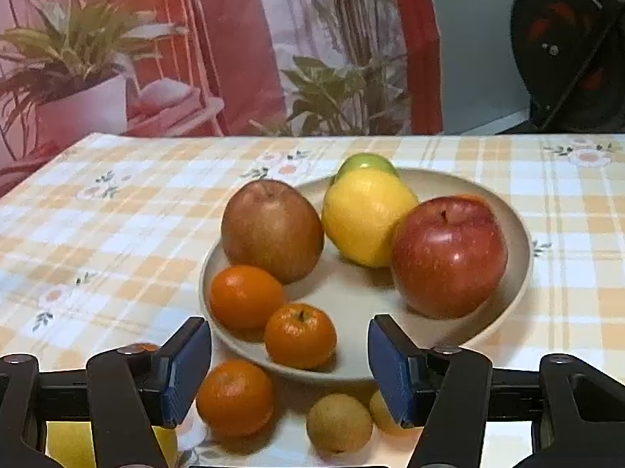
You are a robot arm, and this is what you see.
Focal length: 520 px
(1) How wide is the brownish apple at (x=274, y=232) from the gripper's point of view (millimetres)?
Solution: ~63 millimetres
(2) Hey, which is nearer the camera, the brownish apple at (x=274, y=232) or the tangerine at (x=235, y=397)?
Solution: the tangerine
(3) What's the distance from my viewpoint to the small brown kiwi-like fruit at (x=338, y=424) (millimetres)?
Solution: ~204 millimetres
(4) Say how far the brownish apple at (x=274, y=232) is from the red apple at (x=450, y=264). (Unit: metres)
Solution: ~0.105 metres
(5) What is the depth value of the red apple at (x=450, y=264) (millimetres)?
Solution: ~233 millimetres
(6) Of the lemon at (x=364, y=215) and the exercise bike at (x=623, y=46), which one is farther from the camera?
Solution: the exercise bike
